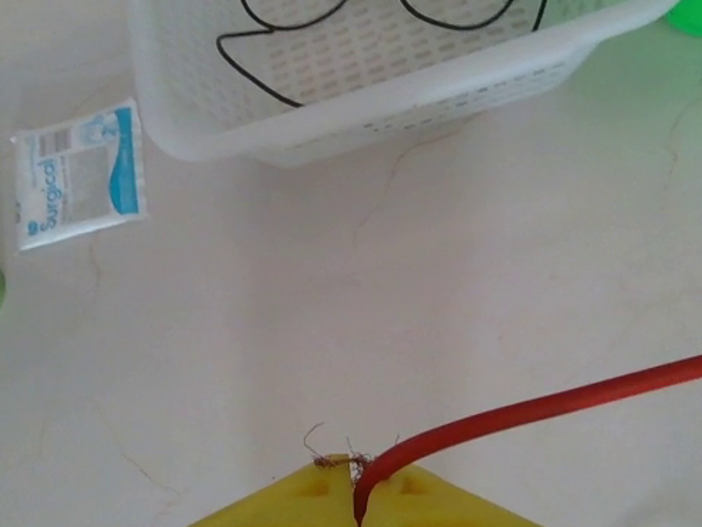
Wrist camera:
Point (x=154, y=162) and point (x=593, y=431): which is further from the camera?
Point (x=154, y=162).
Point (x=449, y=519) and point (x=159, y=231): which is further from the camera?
Point (x=159, y=231).
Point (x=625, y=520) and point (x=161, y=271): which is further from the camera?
Point (x=161, y=271).
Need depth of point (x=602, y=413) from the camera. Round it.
29 cm.
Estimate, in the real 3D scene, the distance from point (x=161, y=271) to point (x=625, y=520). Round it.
31 cm.
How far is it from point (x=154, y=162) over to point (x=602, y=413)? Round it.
33 cm.
